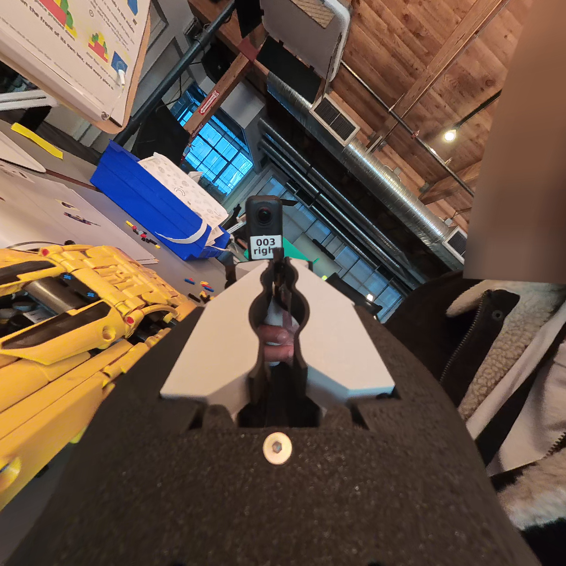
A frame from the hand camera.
What's the camera's distance to the car located at x=77, y=322?
(1) 34.8 cm
(2) 12.4 cm
(3) 17.4 cm
(4) 24.6 cm
(2)

Which object, the spot at x=522, y=454 or the blue bin located at x=148, y=196, has more distance to the camera?
(1) the spot at x=522, y=454
(2) the blue bin located at x=148, y=196
(2)

Depth reading at the spot at x=286, y=277?
(1) 46.7 cm
(2) 13.1 cm
(3) 20.0 cm
(4) 30.6 cm
(2)

Is the spot at x=271, y=233 more distant from the camera than 50 cm?
(1) No
(2) Yes
(1)

Give me the depth of the spot at x=350, y=318.
(1) 5.0 cm
(2) 8.9 cm
(3) 16.0 cm
(4) 2.8 cm
(2)

Need the closer of the spot at x=154, y=357 and the spot at x=335, y=97 to the camera.
(1) the spot at x=154, y=357
(2) the spot at x=335, y=97
(1)

